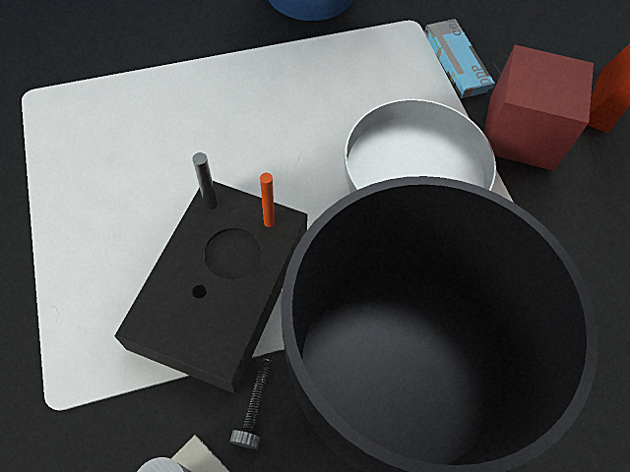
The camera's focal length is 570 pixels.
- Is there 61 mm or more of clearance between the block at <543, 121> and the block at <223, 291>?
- Yes.
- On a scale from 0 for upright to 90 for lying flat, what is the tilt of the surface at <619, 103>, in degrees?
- ~0°.
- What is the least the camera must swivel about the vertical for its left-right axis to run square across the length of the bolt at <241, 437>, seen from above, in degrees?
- ~9°.
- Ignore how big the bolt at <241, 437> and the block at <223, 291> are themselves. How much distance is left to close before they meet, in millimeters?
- ~6 mm.
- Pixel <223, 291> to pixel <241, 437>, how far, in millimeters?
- ~74 mm.
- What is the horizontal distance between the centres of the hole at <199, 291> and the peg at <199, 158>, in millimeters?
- ~54 mm.
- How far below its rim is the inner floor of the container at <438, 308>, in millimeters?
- ~88 mm.
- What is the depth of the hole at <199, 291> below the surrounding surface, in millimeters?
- ~8 mm.
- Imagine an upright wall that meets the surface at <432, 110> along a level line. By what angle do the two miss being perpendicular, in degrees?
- ~87°.
